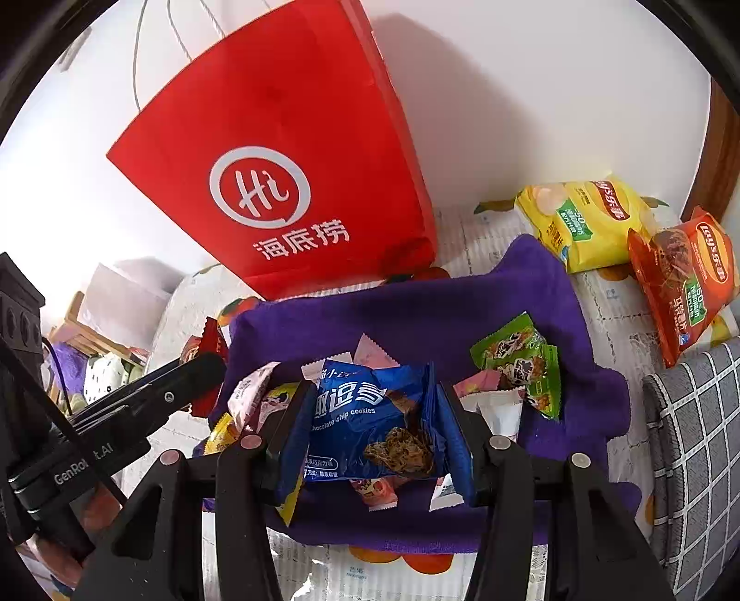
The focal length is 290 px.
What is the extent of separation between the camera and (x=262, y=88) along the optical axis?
11.7 centimetres

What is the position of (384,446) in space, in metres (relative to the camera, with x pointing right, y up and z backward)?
(0.003, -0.048, -0.096)

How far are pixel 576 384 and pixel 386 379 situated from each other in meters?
0.145

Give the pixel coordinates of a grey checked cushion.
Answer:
(694, 444)

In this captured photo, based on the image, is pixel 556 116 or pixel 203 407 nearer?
pixel 203 407

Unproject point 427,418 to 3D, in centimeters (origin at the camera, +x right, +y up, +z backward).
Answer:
(2.0, -3.9, -10.1)

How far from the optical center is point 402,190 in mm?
195

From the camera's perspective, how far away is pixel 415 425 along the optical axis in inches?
4.00

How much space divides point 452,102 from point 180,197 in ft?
0.892

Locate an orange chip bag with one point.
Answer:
(684, 277)

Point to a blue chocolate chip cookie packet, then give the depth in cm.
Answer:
(370, 416), 9.9 cm

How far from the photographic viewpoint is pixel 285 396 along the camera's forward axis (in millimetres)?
216

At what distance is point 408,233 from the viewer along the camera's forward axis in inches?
9.30

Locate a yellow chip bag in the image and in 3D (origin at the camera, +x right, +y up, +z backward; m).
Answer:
[582, 222], at (0.192, 0.086, -0.201)

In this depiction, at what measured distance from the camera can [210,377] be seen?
126 millimetres

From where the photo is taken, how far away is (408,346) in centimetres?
24.5

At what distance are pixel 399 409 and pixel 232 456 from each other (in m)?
0.061

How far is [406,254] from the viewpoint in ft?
0.863

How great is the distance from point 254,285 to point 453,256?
0.232 m

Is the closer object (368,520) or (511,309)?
(368,520)

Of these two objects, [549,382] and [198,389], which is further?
[549,382]
